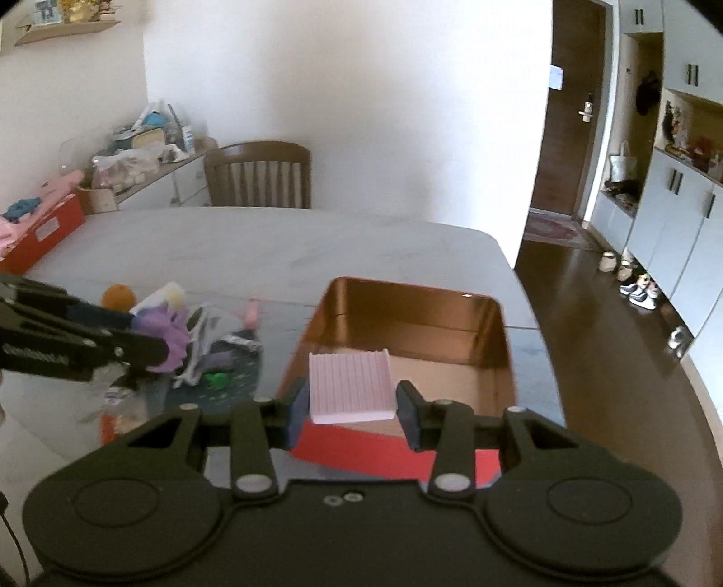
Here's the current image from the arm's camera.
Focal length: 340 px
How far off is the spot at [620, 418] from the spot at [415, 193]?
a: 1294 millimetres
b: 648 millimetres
a
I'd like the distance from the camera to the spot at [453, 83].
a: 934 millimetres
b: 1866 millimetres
a
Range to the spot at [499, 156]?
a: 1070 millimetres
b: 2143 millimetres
a
